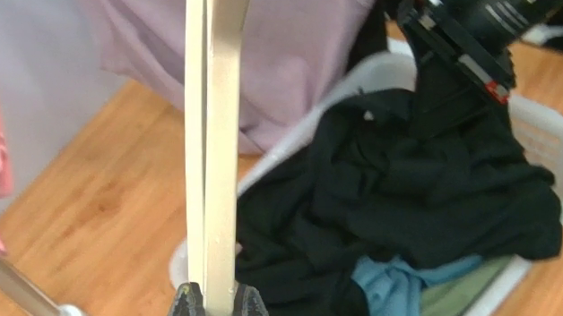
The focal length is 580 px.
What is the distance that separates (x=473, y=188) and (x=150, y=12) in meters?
0.354

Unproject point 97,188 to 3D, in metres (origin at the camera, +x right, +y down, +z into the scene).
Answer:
(-0.263, 0.043, 0.810)

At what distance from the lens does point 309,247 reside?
0.508 m

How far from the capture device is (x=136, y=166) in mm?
814

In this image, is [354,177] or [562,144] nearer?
[354,177]

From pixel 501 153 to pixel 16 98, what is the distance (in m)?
0.630

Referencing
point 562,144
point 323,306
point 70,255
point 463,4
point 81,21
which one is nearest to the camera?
point 463,4

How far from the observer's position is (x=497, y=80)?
44.6 cm

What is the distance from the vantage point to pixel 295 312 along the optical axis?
0.494m

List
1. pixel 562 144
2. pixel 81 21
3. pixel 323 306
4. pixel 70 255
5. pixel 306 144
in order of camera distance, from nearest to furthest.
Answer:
pixel 323 306 → pixel 562 144 → pixel 306 144 → pixel 70 255 → pixel 81 21

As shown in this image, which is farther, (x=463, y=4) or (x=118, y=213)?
(x=118, y=213)

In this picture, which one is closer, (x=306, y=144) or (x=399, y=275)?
(x=399, y=275)

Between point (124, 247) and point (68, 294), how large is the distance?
3.65 inches

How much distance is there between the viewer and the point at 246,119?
711 millimetres

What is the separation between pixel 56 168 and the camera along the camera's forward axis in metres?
0.857

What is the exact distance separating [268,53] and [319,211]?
22.1 centimetres

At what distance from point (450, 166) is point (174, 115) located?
480mm

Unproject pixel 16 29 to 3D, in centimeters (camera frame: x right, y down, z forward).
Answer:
(-35.2, -17.1, 76.4)

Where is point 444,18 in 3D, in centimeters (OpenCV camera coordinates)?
(11.2, -9.6, 43.2)

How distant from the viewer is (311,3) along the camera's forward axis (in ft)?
1.947

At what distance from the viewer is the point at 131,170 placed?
81.2 cm

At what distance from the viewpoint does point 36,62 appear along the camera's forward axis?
802 mm

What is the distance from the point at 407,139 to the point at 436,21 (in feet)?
0.338
